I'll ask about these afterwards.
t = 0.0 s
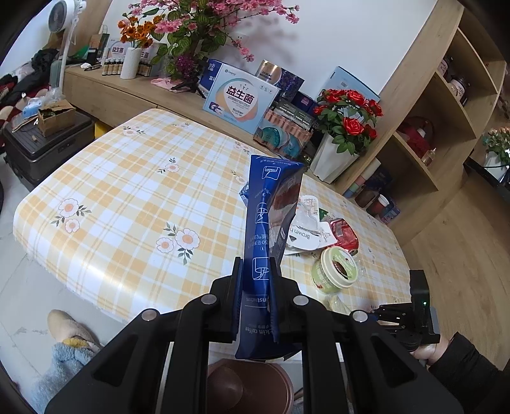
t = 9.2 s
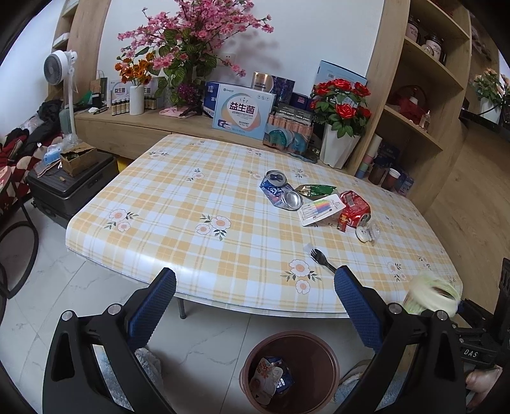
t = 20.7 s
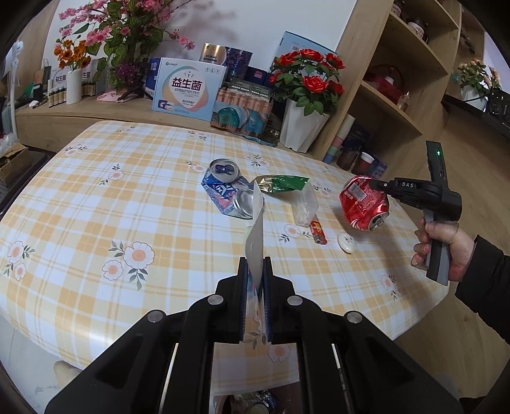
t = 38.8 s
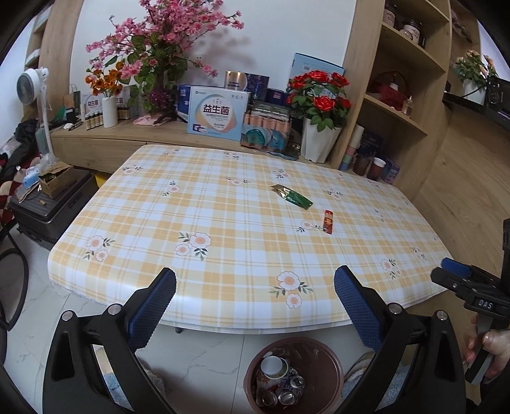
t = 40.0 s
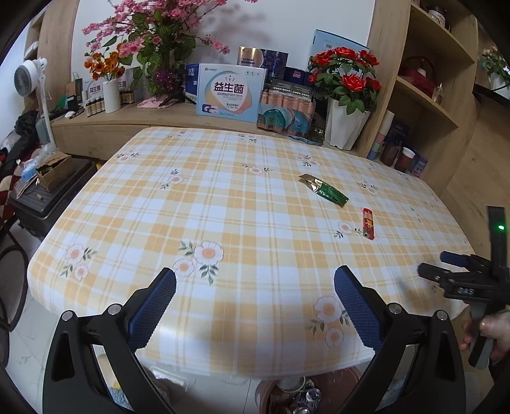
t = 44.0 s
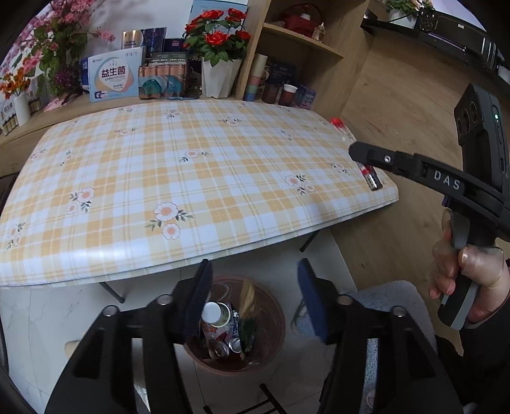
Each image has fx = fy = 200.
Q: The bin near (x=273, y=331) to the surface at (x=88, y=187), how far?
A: Around 54.4 centimeters, point to point.
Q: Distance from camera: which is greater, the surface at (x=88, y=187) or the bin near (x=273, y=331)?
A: the bin near (x=273, y=331)
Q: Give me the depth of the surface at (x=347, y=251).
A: 92.2 centimeters, roughly.
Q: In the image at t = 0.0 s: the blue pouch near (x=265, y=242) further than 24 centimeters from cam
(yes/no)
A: No
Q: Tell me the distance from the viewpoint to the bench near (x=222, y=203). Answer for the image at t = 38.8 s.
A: 44.3 centimeters or so.
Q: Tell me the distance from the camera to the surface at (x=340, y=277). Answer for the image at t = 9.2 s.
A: It's about 10.0 centimeters away.
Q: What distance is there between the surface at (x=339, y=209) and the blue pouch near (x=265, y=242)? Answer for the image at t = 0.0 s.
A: I get 59.3 centimeters.
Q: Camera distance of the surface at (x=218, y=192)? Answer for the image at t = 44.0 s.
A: It's roughly 34.3 centimeters from the lens.
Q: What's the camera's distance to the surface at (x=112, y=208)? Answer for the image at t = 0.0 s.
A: Roughly 25.4 centimeters.
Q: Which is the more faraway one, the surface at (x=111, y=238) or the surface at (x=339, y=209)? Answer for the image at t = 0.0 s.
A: The surface at (x=339, y=209) is the farther one.
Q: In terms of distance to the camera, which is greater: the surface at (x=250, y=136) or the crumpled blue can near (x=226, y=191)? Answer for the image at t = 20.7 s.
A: The surface at (x=250, y=136), by depth.
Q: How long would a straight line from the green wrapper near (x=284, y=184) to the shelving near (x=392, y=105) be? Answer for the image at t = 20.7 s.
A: roughly 62.6 centimeters
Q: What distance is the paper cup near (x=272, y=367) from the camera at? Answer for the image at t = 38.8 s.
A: Approximately 46.4 centimeters.
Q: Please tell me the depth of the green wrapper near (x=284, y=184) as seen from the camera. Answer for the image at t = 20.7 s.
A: Roughly 35.6 centimeters.
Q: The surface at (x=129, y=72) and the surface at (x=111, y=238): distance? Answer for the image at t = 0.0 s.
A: I get 107.9 centimeters.
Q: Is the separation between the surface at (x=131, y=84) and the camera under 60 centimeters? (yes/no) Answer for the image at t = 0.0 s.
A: No
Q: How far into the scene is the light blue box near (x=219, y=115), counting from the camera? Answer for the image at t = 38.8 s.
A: Depth: 80.7 centimeters.
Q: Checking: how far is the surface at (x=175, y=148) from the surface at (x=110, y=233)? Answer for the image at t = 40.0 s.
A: Roughly 28.2 centimeters.
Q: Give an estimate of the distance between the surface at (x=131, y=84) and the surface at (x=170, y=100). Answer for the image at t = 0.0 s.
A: They're about 30.6 centimeters apart.
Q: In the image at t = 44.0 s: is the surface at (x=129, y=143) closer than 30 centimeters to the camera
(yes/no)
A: No
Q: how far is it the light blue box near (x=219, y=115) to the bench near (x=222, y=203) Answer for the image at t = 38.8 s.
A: The distance is about 56.4 centimeters.
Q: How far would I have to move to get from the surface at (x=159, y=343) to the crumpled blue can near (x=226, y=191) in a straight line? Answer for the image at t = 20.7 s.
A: Close to 29.4 centimeters.
